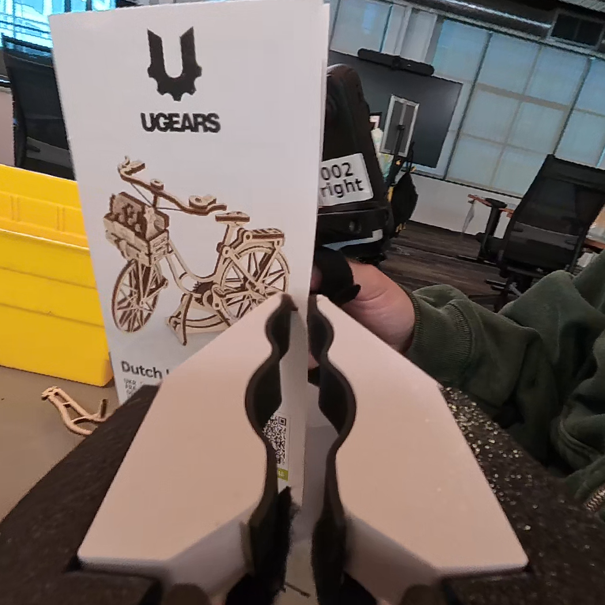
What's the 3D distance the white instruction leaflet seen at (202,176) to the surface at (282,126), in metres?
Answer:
I get 0.029 metres.
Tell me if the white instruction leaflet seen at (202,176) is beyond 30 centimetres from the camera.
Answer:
No.
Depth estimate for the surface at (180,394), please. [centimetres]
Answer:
Roughly 9.2 centimetres.
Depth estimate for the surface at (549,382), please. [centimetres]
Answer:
Its depth is about 35.1 centimetres.
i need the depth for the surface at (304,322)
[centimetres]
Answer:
Depth: 14.2 centimetres.
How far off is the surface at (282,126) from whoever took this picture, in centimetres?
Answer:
13.1 centimetres.
